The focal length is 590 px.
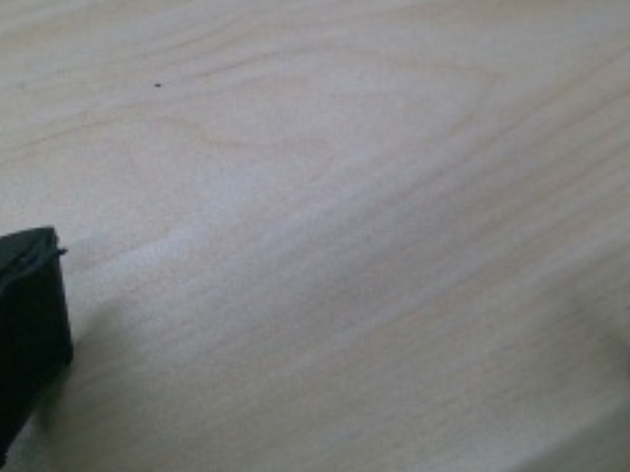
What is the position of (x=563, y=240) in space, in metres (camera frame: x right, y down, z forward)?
(0.045, 0.001, 0.107)

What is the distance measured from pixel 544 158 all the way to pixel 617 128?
17mm

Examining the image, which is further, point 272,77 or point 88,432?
point 272,77

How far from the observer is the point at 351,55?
12.3 cm

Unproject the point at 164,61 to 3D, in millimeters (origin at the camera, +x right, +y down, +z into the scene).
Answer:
(-32, -37, 122)

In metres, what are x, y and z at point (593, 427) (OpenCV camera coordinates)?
(0.044, 0.030, 0.094)

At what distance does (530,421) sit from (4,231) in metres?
0.096

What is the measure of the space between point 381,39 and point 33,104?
2.89 inches

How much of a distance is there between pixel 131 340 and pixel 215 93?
0.052m

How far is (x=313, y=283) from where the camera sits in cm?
10.3

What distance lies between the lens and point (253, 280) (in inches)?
4.05

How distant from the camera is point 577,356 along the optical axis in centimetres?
9.9

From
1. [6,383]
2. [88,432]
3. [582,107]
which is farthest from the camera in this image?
[582,107]

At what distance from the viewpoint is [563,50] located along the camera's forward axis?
12.5 centimetres

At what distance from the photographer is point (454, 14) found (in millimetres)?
129

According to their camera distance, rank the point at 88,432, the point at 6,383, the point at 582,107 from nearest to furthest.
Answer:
the point at 6,383 → the point at 88,432 → the point at 582,107

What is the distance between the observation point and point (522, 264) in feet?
0.346

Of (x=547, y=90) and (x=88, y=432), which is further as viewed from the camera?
(x=547, y=90)

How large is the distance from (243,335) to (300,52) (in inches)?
2.42

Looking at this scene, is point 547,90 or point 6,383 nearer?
point 6,383

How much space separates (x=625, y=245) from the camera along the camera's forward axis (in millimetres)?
107

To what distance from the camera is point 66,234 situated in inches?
4.15

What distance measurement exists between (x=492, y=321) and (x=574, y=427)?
0.79 inches
